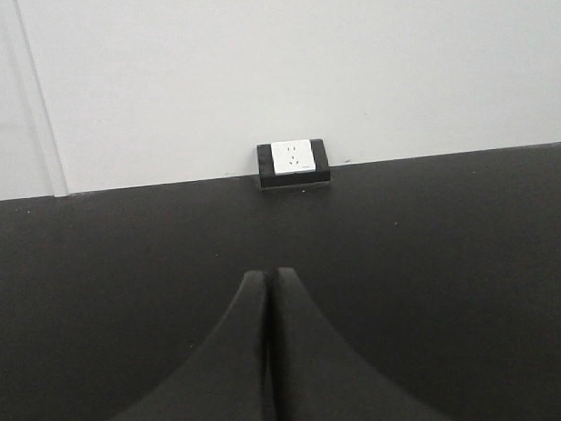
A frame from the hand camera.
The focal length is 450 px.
Input: By how much does the camera's distance to pixel 436,200 exceed its distance to pixel 357,305?
a: 10 in
b: 22 in
Output: a
Input: By how much does the camera's distance to pixel 435,88 exceed its distance to pixel 460,385?
a: 21 in
b: 33 in
Output: a
Input: By how much does the camera's distance to pixel 225,123 exceed its distance to pixel 240,226?
a: 15 in
b: 7 in
c: 4 in
d: 2 in
Output: b
